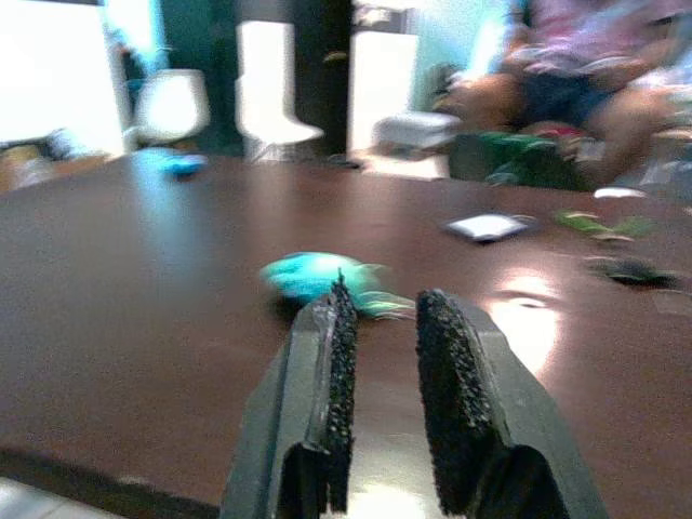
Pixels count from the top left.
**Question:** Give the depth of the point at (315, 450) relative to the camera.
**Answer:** Roughly 66 millimetres from the viewpoint.

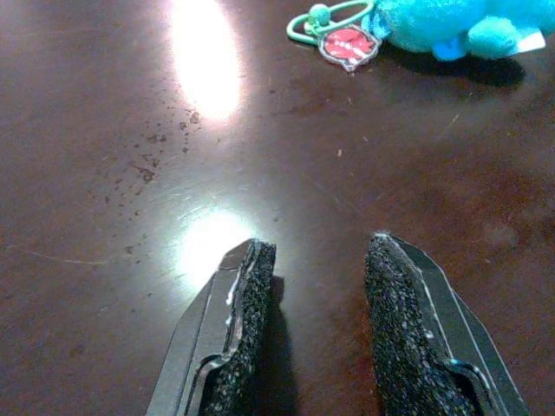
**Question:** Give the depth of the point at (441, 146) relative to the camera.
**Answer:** Roughly 157 millimetres from the viewpoint.

